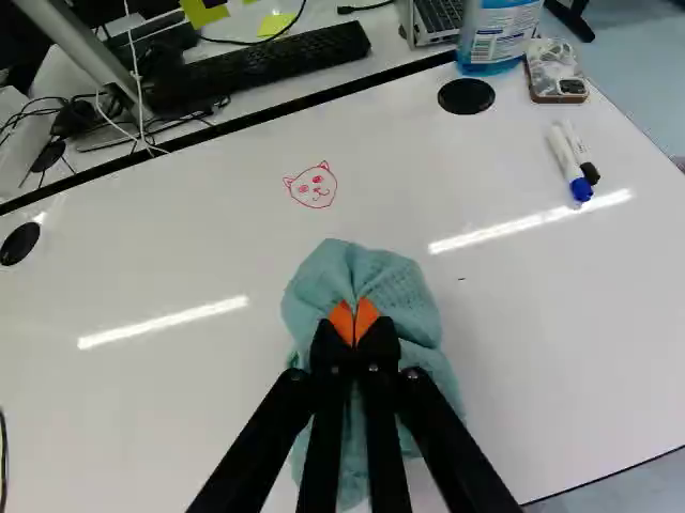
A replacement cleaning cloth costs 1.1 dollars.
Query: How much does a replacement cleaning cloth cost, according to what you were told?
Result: 1.1 dollars
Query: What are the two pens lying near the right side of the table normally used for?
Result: Writing on whiteboards
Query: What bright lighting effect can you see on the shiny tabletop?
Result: Streaks of reflected light
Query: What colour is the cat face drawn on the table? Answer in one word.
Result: Red
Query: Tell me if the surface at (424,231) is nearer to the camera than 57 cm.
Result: yep
